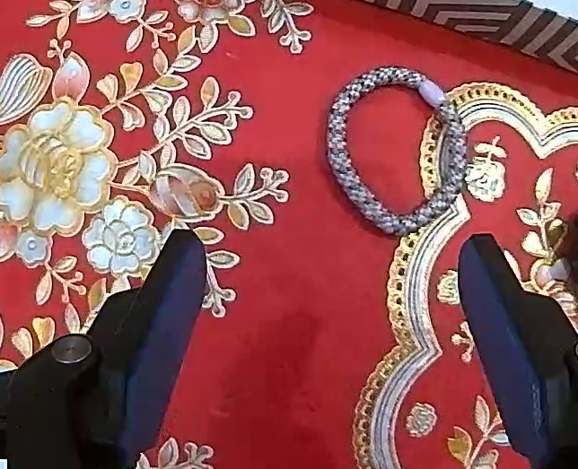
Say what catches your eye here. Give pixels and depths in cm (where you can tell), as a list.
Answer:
- striped tray [481, 17]: 19.2 cm
- grey-lilac beaded bracelet [396, 151]

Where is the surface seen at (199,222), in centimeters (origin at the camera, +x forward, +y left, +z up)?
(19.7, 3.2, 0.4)

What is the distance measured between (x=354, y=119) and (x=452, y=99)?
4.1cm

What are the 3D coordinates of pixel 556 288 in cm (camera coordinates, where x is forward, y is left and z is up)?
(19.8, -10.2, -2.5)

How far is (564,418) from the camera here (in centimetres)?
7.2

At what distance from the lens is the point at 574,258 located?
194 millimetres

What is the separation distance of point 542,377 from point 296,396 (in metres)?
0.12

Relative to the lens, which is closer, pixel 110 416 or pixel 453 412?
pixel 110 416

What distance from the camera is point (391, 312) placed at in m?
0.20

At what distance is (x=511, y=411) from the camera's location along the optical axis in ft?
0.28

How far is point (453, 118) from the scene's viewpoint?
0.642ft

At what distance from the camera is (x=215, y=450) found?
186 mm

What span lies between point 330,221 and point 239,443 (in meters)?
0.09

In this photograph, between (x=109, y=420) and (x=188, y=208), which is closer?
(x=109, y=420)

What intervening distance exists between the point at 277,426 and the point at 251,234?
7.0 cm

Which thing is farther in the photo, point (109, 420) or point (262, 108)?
point (262, 108)

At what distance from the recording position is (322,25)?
21.0cm

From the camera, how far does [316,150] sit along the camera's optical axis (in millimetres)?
203
